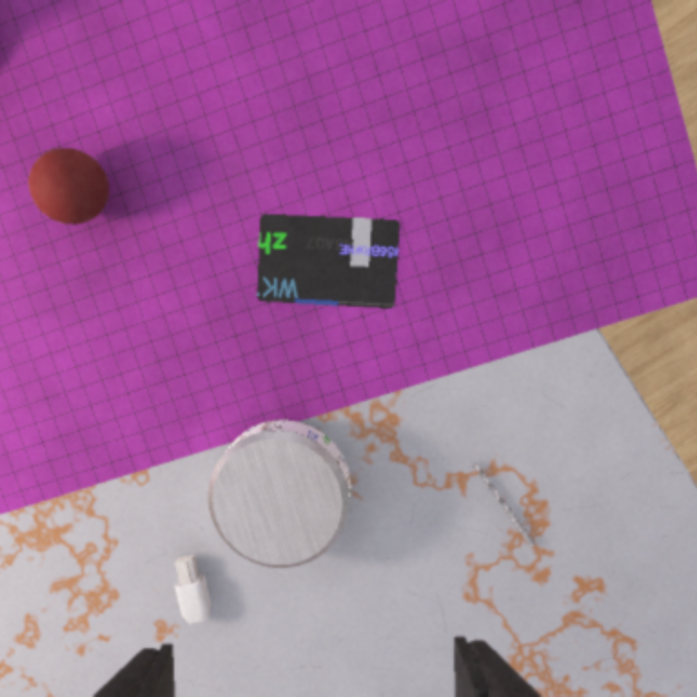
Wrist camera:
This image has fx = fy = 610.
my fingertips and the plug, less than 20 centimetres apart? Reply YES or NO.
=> NO
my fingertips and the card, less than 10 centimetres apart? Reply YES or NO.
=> NO
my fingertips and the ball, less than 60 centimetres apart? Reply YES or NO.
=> YES
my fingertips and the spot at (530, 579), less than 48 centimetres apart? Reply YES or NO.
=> YES
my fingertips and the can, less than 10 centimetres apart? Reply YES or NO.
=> NO
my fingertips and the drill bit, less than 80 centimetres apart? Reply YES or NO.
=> YES
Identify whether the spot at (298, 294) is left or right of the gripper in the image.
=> Left
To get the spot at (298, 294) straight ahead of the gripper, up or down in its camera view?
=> Up
